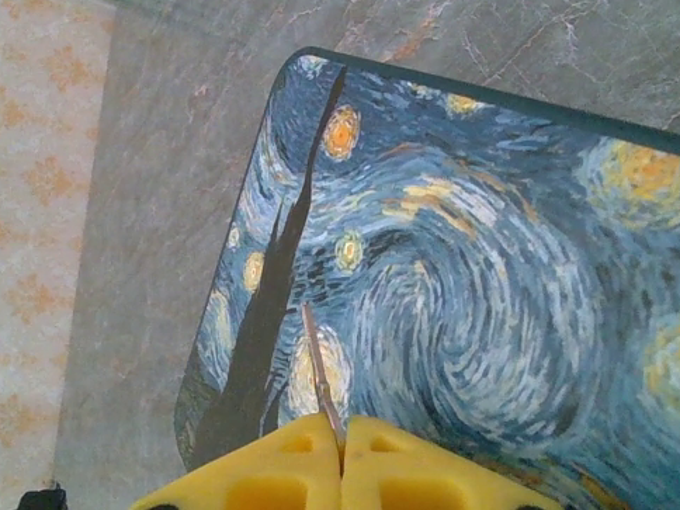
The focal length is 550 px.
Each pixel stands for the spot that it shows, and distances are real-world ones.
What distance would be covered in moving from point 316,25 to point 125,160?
310 mm

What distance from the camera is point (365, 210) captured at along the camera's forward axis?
11.5cm

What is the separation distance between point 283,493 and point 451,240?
0.162ft

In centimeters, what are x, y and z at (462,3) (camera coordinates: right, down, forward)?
(4.6, -9.4, 20.2)

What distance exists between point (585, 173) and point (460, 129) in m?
0.03

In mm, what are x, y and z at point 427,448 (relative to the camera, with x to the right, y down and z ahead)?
(13, 28, 79)

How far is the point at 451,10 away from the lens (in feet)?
0.68

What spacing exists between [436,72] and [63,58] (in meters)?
0.62

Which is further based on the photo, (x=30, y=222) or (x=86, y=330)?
(x=30, y=222)

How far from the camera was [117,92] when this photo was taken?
22.76 inches

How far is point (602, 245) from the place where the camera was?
0.246 ft

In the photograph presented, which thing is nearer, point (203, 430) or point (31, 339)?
point (203, 430)

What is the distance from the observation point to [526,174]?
0.09 meters

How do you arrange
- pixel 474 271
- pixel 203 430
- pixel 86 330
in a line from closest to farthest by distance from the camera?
pixel 474 271
pixel 203 430
pixel 86 330

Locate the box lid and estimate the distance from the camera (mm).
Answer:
[496,287], 88 mm

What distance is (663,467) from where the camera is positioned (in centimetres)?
6.7

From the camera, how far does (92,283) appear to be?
564 mm

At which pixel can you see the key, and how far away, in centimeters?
(321, 371), 12.0 centimeters

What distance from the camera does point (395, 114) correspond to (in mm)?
111
